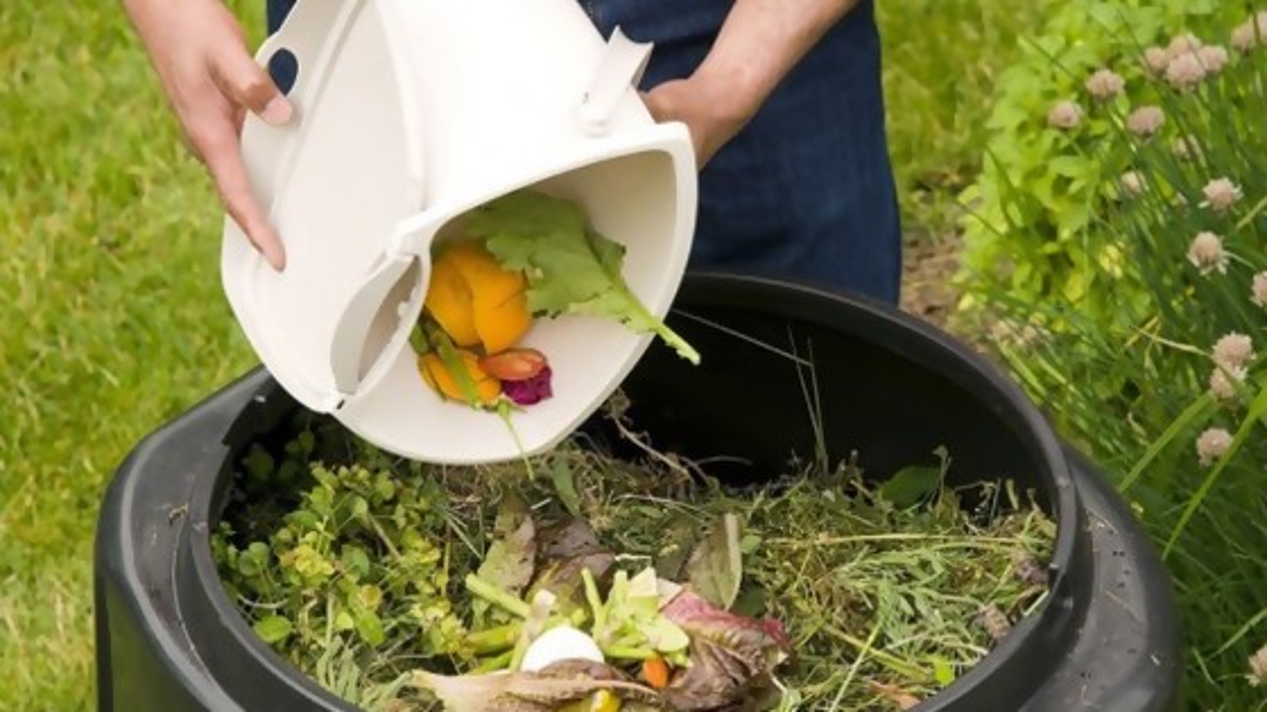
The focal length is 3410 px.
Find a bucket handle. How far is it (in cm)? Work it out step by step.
Location: (612, 82)
Endpoints: (584, 132), (634, 41)
Size in pixels = √((634 - 584)² + (132 - 41)²) = 104 px
Physical size ≈ 5.4 cm
Distance from the camera = focal length · physical size / size in pixels = 3410 · 5.4 / 104 = 177.1 cm
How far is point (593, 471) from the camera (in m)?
2.136
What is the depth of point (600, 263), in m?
1.890
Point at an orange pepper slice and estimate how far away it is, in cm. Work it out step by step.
Location: (478, 297)
Endpoints: (442, 252), (514, 342)
Size in pixels = √((514 - 442)² + (342 - 252)²) = 115 px
Physical size ≈ 6.4 cm
Distance from the camera = focal length · physical size / size in pixels = 3410 · 6.4 / 115 = 189.8 cm
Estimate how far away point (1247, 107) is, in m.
2.353
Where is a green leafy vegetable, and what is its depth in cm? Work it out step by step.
Location: (566, 263)
Endpoints: (487, 204), (697, 360)
Size in pixels = √((697 - 487)² + (360 - 204)²) = 262 px
Physical size ≈ 14.4 cm
Distance from the camera = focal length · physical size / size in pixels = 3410 · 14.4 / 262 = 187.4 cm
